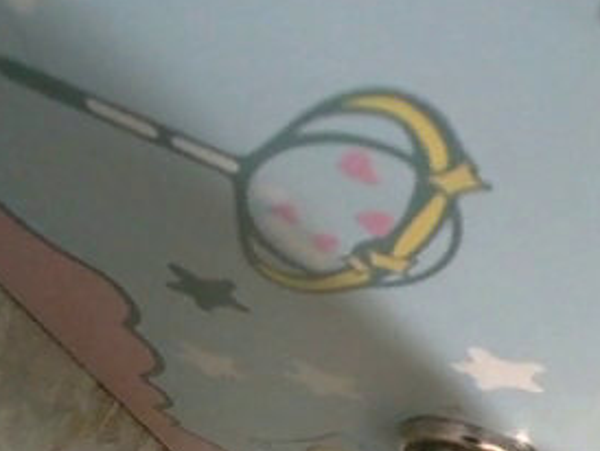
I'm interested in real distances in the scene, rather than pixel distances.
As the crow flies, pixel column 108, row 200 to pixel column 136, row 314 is 0.02 meters.
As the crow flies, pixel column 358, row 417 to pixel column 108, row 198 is 0.04 meters.
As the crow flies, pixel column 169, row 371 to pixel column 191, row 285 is 0.02 meters.
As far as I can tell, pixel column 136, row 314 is 0.09 meters from the camera.
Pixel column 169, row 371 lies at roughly 0.10 meters from the camera.
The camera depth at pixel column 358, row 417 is 0.09 meters.
